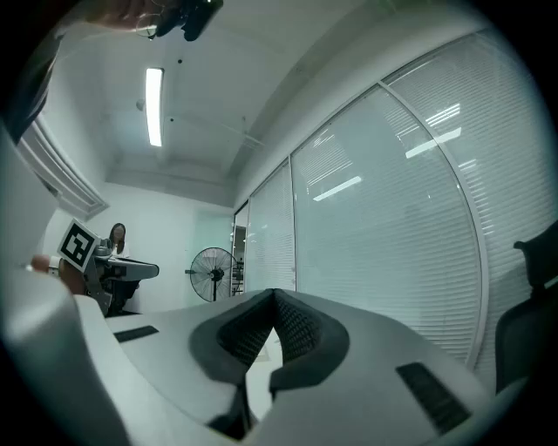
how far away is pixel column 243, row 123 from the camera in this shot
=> 184.8 centimeters
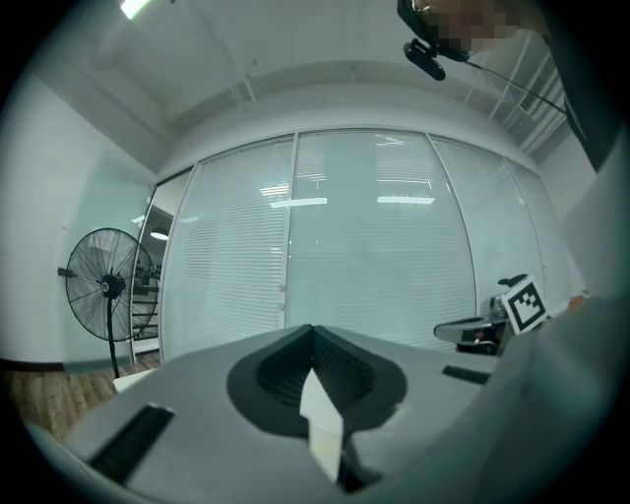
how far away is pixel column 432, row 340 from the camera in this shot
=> 56.7 centimeters
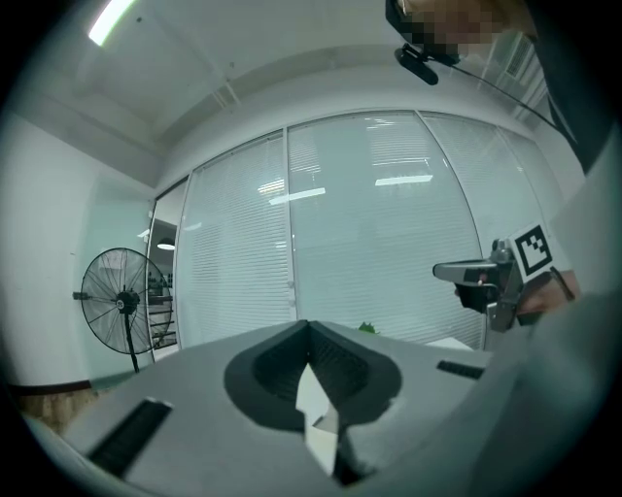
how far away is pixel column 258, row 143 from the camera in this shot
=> 104.8 centimeters
